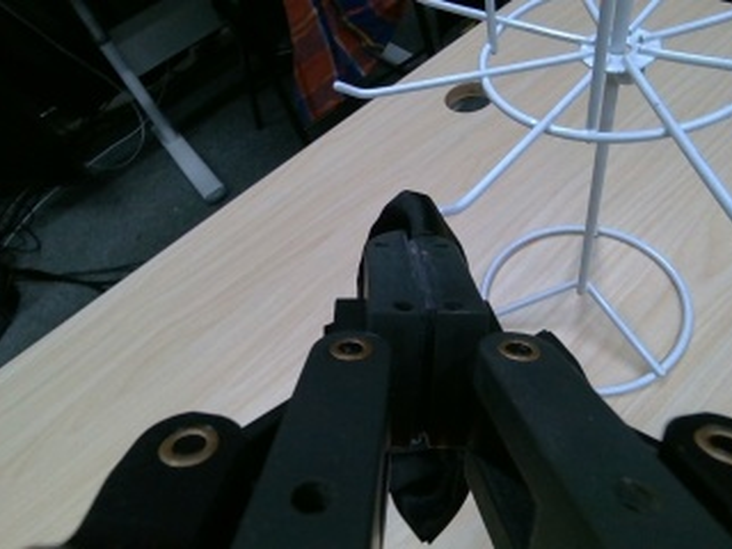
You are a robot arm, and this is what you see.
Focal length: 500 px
Question: I want to know how far the black bow at (415, 225) is from the camera.
Answer: 14.3 cm

Question: Given 300 cm, is the point at (142, 229) nearer the camera than that? True or false?
Answer: true

Question: How far are the point at (456, 399) and the black bow at (415, 225) from each other?
Answer: 6.6 cm

Question: Depth check: which is nearer the camera, the point at (261, 241) or the point at (120, 442)?
Answer: the point at (120, 442)

Question: Which would the camera see as farther away: the point at (348, 26) or the point at (351, 124)?
Answer: the point at (348, 26)

Question: In the actual world, the point at (142, 229) is how far from the point at (120, 442)?
Answer: 126.4 cm

Question: Which is closer to where the photo was taken from, the point at (456, 399) or the point at (319, 202)?
Answer: the point at (456, 399)

